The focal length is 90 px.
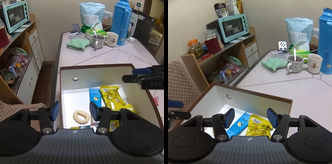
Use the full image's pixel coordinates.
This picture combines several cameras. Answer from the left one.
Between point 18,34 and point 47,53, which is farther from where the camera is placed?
point 47,53

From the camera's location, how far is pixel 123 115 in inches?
3.08

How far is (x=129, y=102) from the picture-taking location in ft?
1.036

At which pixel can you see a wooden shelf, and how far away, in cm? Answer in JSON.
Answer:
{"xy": [26, 41], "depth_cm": 82.5}

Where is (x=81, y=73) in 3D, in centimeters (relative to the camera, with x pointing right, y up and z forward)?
(-0.2, 2.5, 28.9)

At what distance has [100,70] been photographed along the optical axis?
291 millimetres

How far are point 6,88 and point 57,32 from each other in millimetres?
954

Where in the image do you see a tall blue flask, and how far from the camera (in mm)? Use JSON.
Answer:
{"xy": [121, 22], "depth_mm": 480}

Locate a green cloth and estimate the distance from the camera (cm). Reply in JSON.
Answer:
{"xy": [77, 44], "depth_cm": 52.1}

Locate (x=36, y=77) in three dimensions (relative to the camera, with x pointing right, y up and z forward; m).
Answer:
(-0.584, 0.062, 1.116)

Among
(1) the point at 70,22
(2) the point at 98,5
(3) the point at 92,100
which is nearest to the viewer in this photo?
(3) the point at 92,100

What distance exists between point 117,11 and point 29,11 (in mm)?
1044

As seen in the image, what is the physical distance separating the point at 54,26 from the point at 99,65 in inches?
42.91

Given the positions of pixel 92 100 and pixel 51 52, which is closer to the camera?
pixel 92 100

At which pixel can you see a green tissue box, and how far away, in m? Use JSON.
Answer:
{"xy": [95, 32], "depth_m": 0.570}

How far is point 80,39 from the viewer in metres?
0.560

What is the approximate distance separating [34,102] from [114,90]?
98.7 centimetres

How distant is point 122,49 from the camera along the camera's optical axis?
0.580 m

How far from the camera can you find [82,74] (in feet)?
0.960

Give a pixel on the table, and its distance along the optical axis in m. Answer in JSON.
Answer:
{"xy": [121, 55], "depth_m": 0.524}

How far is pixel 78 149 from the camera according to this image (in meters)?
0.043

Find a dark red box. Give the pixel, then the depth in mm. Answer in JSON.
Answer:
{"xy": [0, 36], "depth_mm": 411}

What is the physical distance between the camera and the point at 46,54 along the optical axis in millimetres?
1349
